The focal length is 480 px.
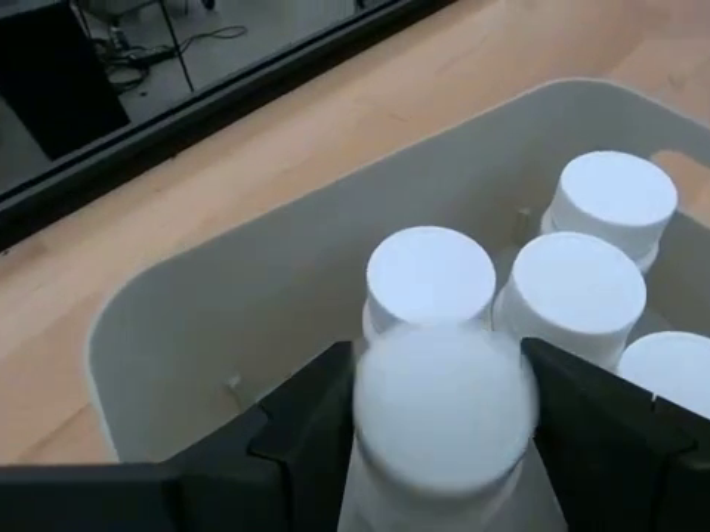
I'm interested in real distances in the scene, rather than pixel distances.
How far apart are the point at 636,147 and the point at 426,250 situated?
99 mm

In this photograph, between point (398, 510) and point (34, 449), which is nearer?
point (398, 510)

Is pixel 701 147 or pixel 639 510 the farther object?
pixel 701 147

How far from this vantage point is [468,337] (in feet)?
0.30

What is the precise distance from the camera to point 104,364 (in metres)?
0.12

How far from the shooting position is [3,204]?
9.98 inches

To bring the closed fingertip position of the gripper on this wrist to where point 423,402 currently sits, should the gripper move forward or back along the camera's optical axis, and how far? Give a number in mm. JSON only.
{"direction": "back", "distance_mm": 23}

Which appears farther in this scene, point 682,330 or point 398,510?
point 682,330

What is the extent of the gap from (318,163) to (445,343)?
213mm

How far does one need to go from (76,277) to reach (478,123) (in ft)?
0.66

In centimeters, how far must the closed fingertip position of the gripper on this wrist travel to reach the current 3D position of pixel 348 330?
9.8

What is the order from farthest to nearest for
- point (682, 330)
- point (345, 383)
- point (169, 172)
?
point (169, 172) → point (682, 330) → point (345, 383)

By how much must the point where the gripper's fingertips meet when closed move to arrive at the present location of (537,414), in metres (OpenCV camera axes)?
(0.017, 0.009, -0.018)

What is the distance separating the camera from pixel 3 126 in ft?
5.96

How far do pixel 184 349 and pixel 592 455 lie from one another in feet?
0.42

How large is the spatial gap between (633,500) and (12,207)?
29.0cm

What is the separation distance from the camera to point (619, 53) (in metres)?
0.35

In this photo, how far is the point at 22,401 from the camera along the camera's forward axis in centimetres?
20.0

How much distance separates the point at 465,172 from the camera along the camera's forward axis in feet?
0.59

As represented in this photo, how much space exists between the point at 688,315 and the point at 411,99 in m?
0.22

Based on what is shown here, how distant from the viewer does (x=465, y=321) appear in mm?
118

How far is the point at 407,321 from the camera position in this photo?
0.12 meters

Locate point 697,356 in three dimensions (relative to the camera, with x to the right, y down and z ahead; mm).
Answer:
(81, 22, 107)

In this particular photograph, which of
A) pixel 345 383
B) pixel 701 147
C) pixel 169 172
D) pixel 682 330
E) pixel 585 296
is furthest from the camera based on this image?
pixel 169 172

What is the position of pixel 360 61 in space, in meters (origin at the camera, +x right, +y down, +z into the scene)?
(0.005, -0.156, 0.365)

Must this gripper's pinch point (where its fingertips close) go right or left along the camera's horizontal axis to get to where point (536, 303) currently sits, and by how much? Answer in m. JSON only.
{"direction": "right", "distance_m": 0.029}

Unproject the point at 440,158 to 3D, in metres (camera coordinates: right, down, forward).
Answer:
(0.030, -0.038, 0.169)
